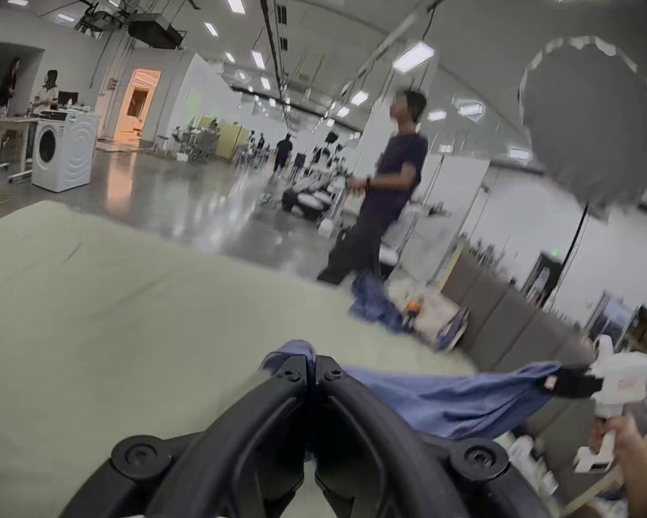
checking depth order, the spot at pixel (193, 148) or the spot at pixel (277, 347) nearer the camera? Answer: spot at pixel (277, 347)
Estimate the depth separation of the spot at pixel (453, 108) relative to the spot at pixel (407, 295). [metres] A rough figure will do. Just the number. Answer: 4.7
Tell me the distance from the viewpoint to the spot at pixel (431, 156). [metres] A rough figure will do. Just the number. Answer: 3.3
I'd like the distance from the camera to the spot at pixel (115, 250). [metres] A rough figure will do. Just the number. Answer: 0.6
What's the range from the camera to the spot at pixel (368, 162) (metres)? A rough figure will do. Just the number. Answer: 5.5
